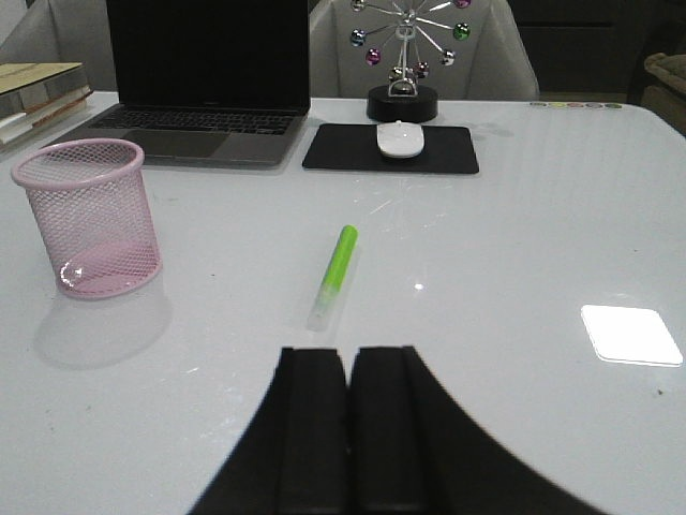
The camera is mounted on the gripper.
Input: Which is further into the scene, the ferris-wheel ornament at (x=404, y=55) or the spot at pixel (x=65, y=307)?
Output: The ferris-wheel ornament at (x=404, y=55).
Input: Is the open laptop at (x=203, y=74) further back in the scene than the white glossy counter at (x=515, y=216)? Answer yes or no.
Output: Yes.
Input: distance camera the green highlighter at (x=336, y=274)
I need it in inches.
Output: 16.4 in.
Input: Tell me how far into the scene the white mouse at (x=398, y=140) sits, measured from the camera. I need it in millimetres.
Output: 643 mm.
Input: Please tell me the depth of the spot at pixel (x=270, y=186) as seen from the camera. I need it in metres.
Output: 0.587 m.
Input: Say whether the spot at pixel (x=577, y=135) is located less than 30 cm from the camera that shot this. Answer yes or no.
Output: No.
